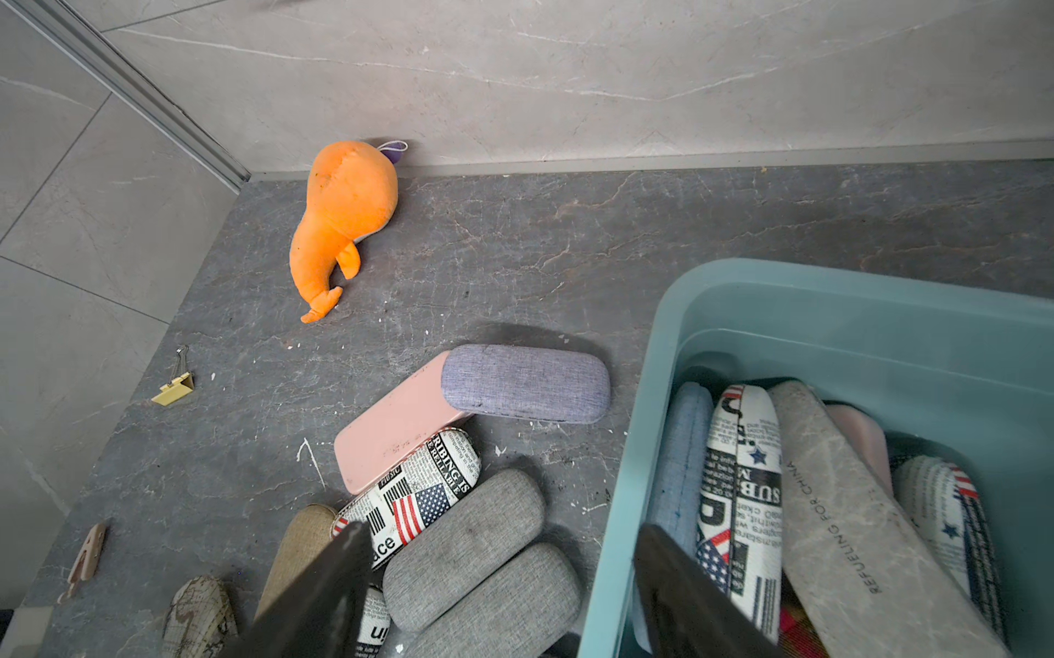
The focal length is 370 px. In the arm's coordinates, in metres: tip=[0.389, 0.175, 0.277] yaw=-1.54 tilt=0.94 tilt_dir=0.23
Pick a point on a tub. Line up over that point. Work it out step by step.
Tub: at (798, 285)
Where the gripper would land: (587, 526)
Offset right in the image: about 0.124 m
Offset up in the image: about 0.102 m
Image right, in the arm's axes = (cos(yaw), sin(yaw)) = (cos(-1.54), sin(-1.54)) = (0.031, -1.000)
Image up, in the arm's axes = (-sin(yaw), cos(yaw)) = (1.000, 0.031)
Move = offset right * image right + offset up * image up = 0.124 * (0.031, -1.000) + 0.102 * (1.000, 0.031) = (0.106, -0.121) m
Goal = tip + move = (0.389, 0.175) + (0.106, -0.121) = (0.495, 0.054) m
Distance to move = sqrt(0.106^2 + (-0.121)^2) = 0.161 m
Lined up already (within 0.02 m)? 0.161 >= 0.02, so no
